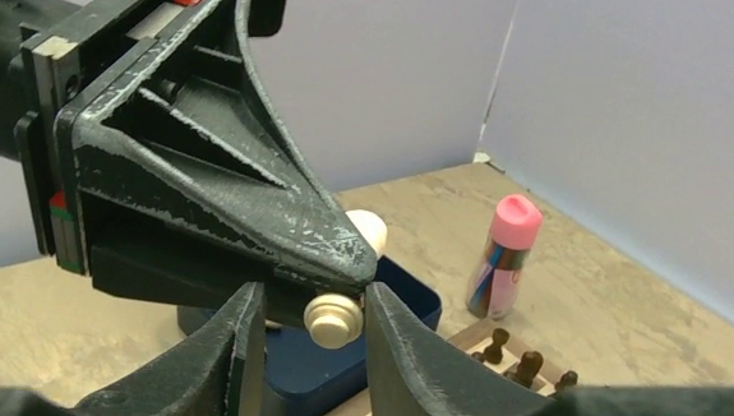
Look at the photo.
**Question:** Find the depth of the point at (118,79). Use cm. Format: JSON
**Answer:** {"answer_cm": 14.3}

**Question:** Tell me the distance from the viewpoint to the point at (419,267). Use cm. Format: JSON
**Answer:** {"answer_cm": 63.3}

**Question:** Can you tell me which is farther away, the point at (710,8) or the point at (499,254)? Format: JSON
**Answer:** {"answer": "point at (710,8)"}

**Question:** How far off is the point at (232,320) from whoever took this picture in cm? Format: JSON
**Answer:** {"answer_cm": 10.8}

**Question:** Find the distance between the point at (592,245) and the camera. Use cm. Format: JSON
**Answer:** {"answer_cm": 72.3}

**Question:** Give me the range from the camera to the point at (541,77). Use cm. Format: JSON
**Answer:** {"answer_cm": 80.5}

